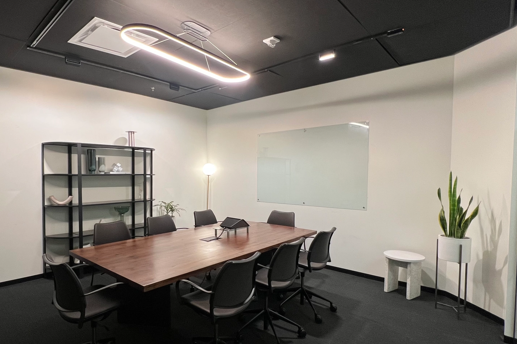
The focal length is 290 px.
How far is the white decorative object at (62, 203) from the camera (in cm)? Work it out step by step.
Edges: (48, 198), (73, 198)
True size ≈ 38.3 cm
Size in the image = 73 − 48 = 25 px
Depth = focal length × true size / size in the image = 290 × 38.3 / 25 = 444.3 cm
